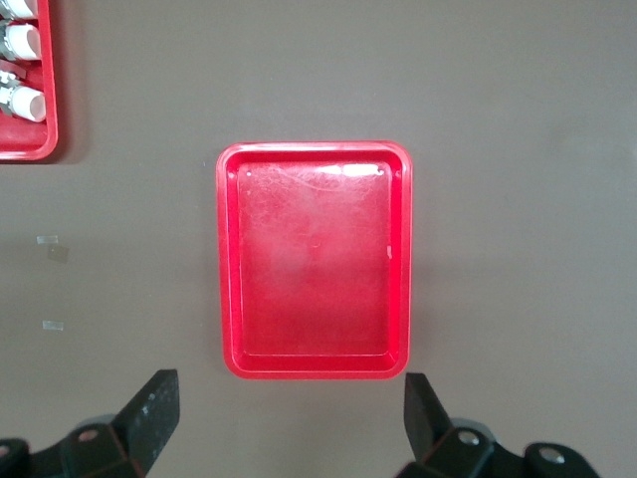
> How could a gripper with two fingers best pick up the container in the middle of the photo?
Pinch its raised rim
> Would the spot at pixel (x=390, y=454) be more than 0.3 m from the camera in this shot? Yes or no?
yes
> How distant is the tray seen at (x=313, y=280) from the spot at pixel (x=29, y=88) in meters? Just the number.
0.478
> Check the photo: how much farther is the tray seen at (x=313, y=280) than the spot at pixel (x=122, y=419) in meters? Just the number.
0.449
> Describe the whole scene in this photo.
An empty red tray sits in the middle of a plain grey surface. Part of another red container, holding white cylindrical items, shows in the upper left corner. Two black gripper fingers reach in from the bottom edge, and a few small pieces of tape are stuck to the surface on the left.
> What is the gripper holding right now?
Nothing
